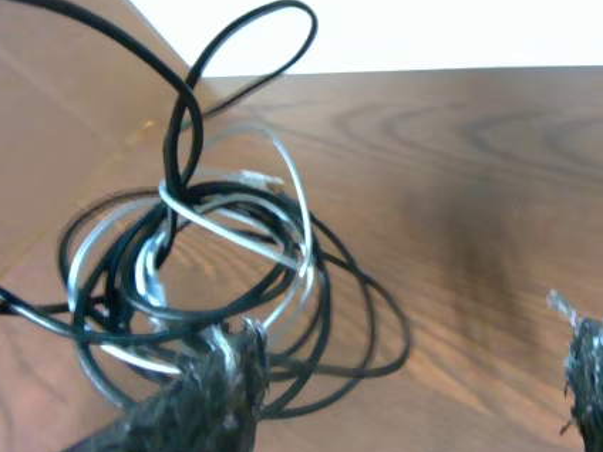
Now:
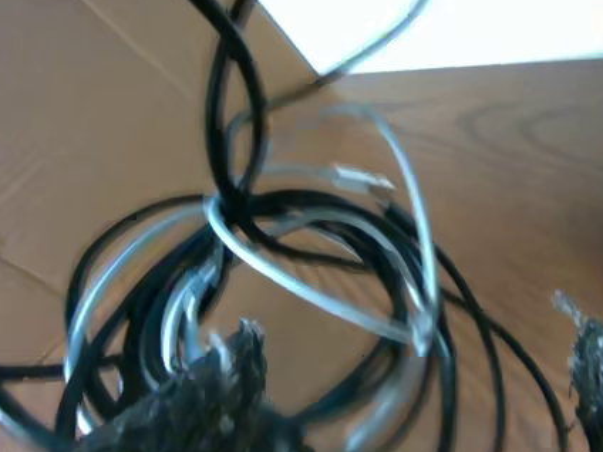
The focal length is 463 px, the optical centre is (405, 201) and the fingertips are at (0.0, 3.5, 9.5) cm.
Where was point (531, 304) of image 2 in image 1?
[394, 264]
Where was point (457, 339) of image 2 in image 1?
[336, 294]
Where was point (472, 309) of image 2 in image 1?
[354, 269]
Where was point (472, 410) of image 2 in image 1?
[347, 346]
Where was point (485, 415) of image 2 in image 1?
[360, 350]
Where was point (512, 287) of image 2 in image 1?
[380, 252]
